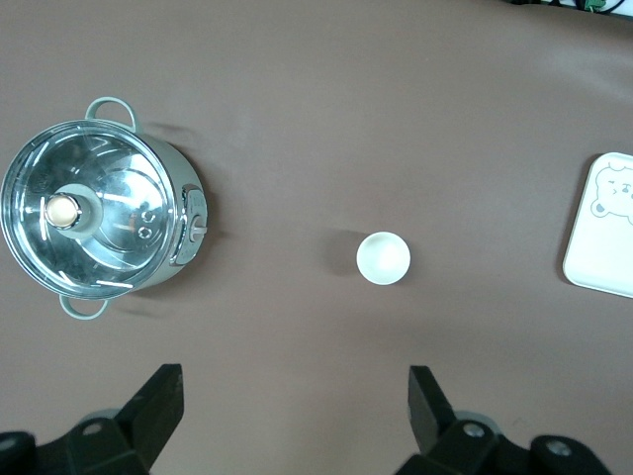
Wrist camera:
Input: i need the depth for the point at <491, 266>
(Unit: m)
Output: Depth: 0.637m.
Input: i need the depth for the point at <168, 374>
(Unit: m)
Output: Depth: 0.141m.
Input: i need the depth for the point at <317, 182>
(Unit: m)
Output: Depth: 0.635m.
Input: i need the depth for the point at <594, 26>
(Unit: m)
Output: Depth: 0.606m.
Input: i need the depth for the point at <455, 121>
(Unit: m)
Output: Depth: 0.621m.
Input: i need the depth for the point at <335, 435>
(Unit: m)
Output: Depth: 0.666m.
